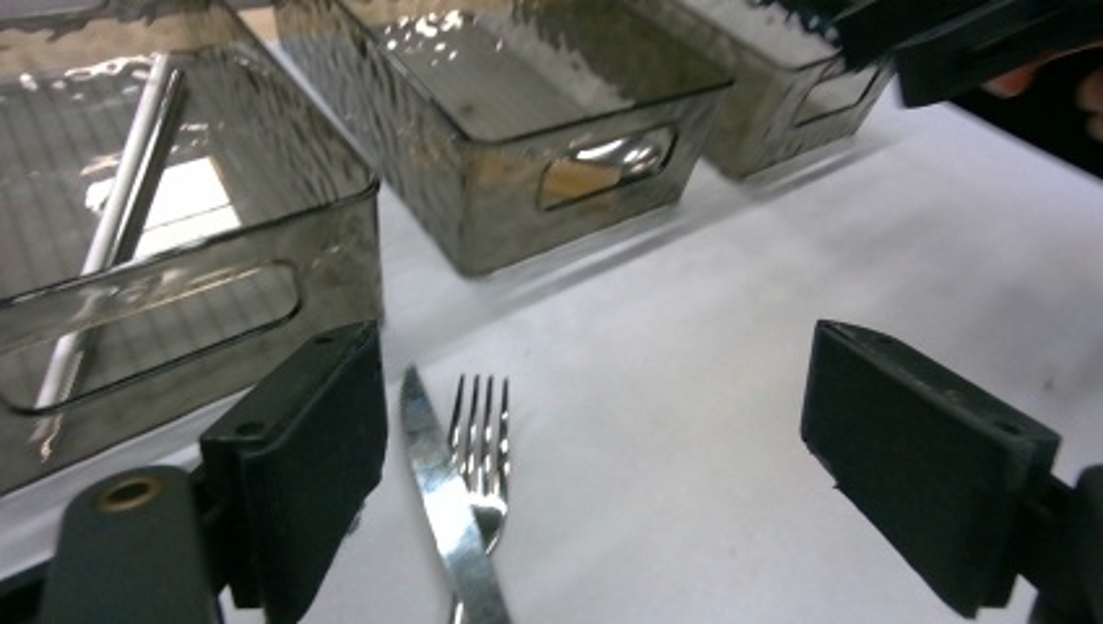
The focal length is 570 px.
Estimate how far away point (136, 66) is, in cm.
33.2
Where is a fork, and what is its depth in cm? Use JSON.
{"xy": [477, 430], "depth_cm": 21.9}
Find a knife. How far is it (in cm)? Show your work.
Pixel: (456, 536)
Edge pixels: (426, 505), (465, 492)
Span in the image = sqrt((465 - 426)^2 + (505 - 492)^2) = 41 px
Real span ≈ 1.4 cm
Distance = focal length * real span / span in the image = 570 * 1.4 / 41 = 19.5 cm
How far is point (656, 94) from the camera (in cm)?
32.3
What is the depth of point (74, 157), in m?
0.277
